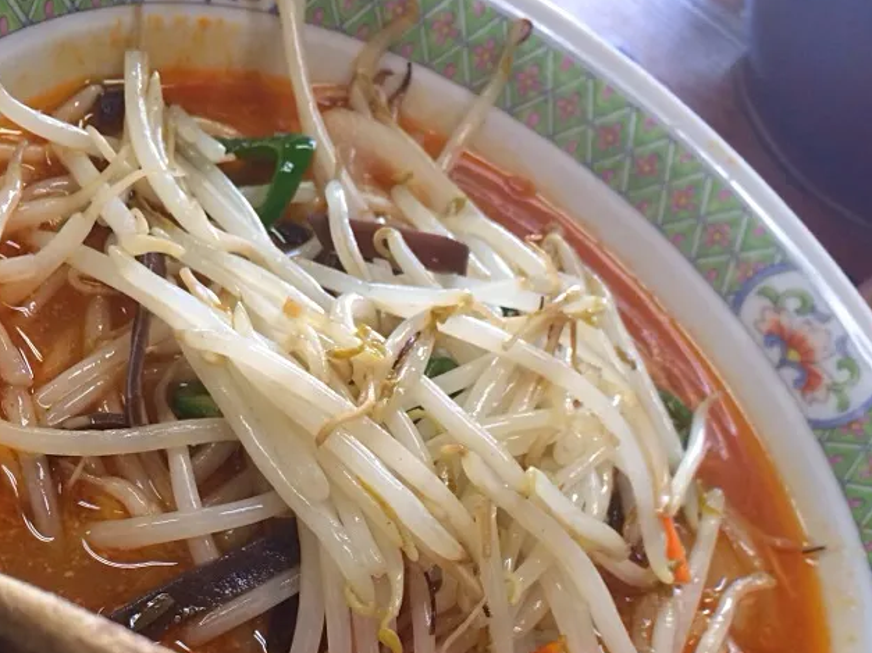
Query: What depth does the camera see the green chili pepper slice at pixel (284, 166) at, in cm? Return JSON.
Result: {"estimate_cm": 26.6}
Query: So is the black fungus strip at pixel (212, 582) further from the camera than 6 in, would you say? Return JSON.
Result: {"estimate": true}
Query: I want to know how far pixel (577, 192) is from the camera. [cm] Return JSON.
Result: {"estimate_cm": 30.8}
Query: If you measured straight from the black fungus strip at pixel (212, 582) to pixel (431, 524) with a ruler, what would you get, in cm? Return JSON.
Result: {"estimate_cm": 3.7}
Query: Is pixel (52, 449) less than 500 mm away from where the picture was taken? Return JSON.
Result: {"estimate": true}
